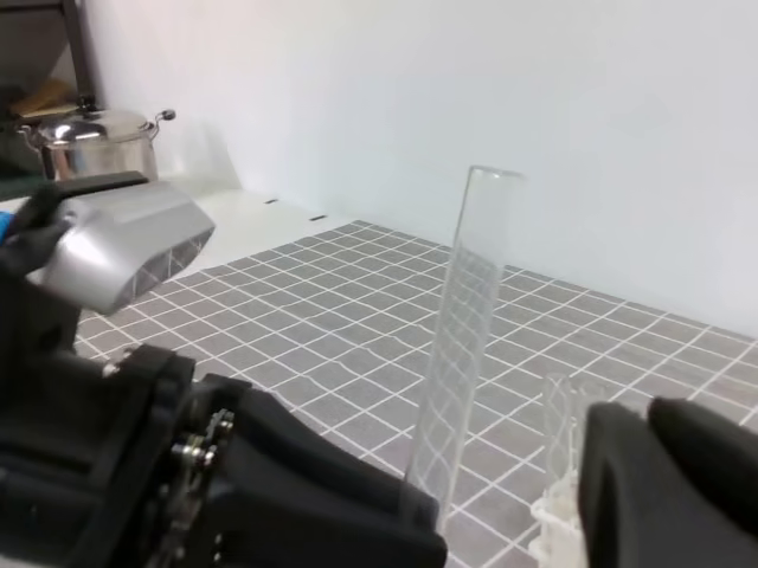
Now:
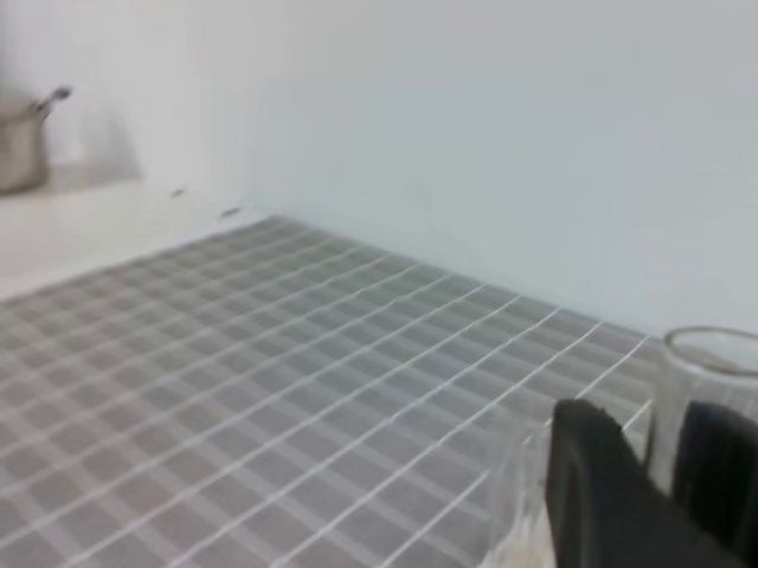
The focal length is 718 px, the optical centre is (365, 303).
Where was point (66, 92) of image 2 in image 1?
[170, 115]
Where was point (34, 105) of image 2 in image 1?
[146, 125]
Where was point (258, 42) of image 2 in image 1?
[344, 62]
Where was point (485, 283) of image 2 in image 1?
[554, 278]
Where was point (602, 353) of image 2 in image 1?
[663, 340]
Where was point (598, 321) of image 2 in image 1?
[662, 312]
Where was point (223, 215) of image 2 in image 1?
[312, 220]
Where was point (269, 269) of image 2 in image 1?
[354, 267]
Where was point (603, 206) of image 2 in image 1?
[665, 204]
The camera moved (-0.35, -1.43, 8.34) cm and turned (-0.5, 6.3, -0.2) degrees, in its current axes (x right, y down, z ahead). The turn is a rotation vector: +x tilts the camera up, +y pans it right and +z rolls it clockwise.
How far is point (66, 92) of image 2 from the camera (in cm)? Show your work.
Same point in image 1: (170, 115)
Lens distortion: small
Without the rotation = (170, 115) rotated by (0.5, -6.3, 0.2) degrees = (82, 100)
Shift in x = 82 - 66 = 16 px
Pixels from centre = 82 - 365 = -283 px
Depth = (focal length * move right - pixels from centre * move ahead) / shift = (718 * (-0.35) - (-283) * 8.34) / 16 = (-251.3 - (-2360.22)) / 16 = 2108.92 / 16 = 131.8 cm
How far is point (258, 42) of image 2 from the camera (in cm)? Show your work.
Same point in image 1: (344, 62)
Lens distortion: small
Without the rotation = (344, 62) rotated by (0.5, -6.3, 0.2) degrees = (265, 53)
Shift in y = 53 - 42 = 11 px
Pixels from centre = 53 - 303 = -250 px
Depth = (focal length * move down - pixels from centre * move ahead) / shift = (718 * (-1.43) - (-250) * 8.34) / 11 = (-1026.74 - (-2085)) / 11 = 1058.26 / 11 = 96.2 cm
